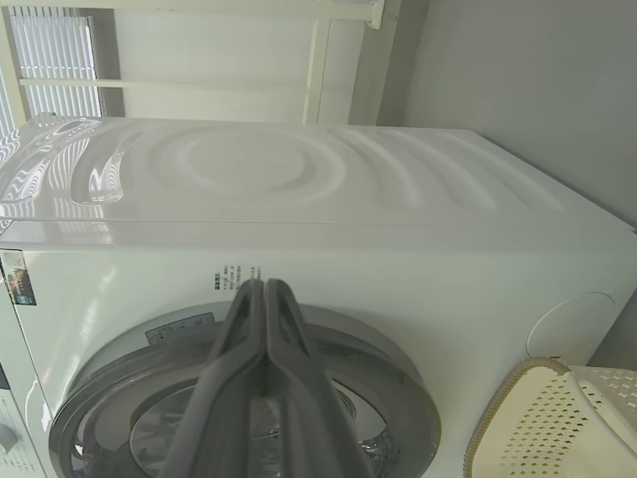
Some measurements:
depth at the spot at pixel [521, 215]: 549 mm
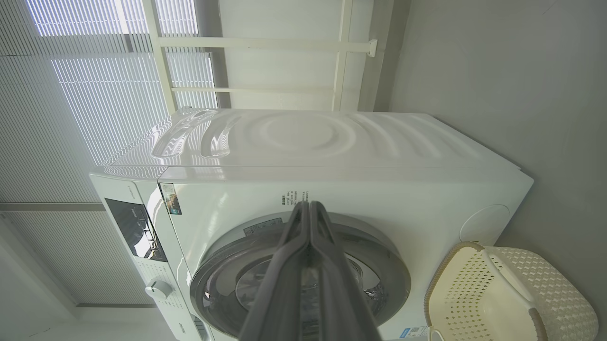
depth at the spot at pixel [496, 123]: 531 mm
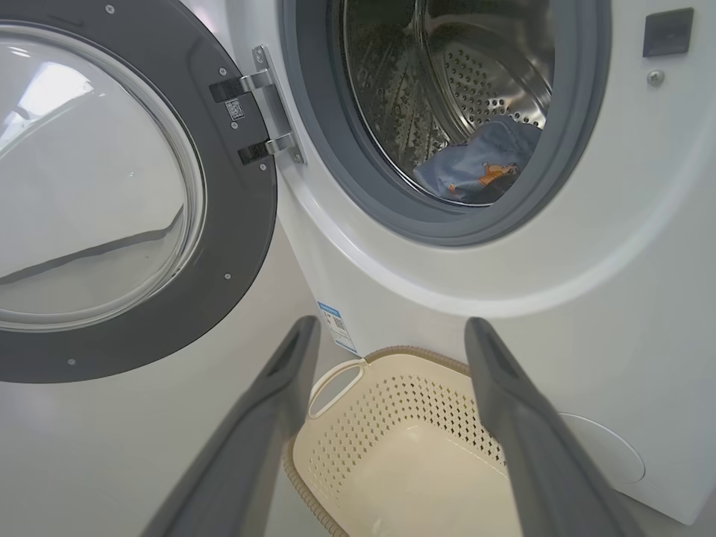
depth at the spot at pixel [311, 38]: 414 mm
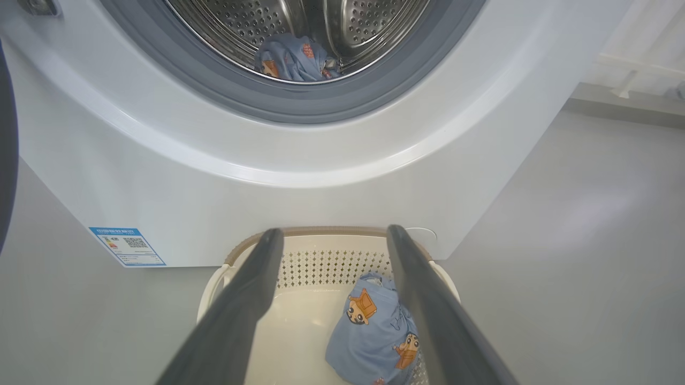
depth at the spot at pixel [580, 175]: 849 mm
